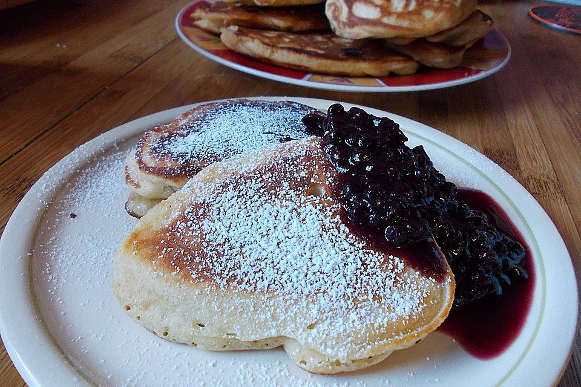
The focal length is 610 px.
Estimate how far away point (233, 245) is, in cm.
22.1
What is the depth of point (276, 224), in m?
0.227
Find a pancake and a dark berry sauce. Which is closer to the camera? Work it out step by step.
Pancake: pixel (272, 268), depth ≈ 21.6 cm
Dark berry sauce: pixel (428, 216), depth ≈ 23.9 cm
Comparison: 21.6 < 23.9
Answer: pancake
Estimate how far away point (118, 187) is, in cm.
27.9
